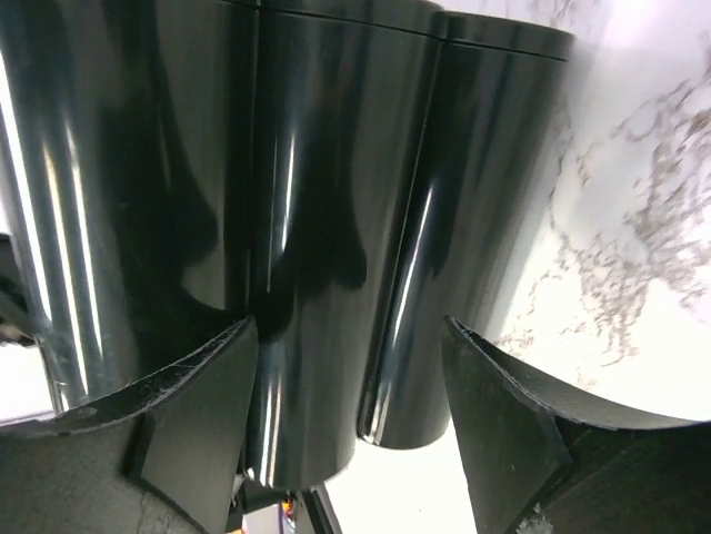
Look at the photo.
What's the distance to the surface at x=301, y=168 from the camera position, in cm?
Around 12.4cm.
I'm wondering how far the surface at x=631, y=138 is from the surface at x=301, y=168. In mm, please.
Just about 115mm.
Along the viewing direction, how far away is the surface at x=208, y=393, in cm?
Approximately 9.8cm.
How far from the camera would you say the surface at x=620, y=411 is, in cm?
It's 7.2cm away.
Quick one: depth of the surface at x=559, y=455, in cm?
The surface at x=559, y=455 sits about 6.4cm away.
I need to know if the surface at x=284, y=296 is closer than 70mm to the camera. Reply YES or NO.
NO
